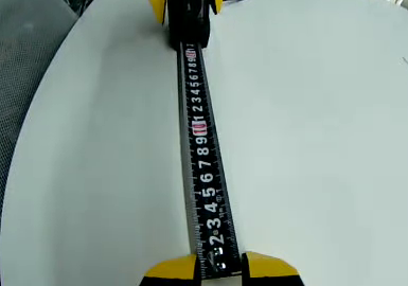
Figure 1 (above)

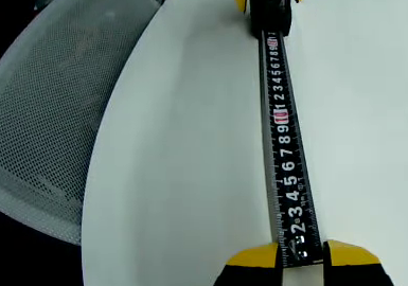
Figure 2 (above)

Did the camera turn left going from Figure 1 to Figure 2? yes
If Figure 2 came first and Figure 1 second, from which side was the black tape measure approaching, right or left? right
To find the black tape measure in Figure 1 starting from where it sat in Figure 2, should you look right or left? left
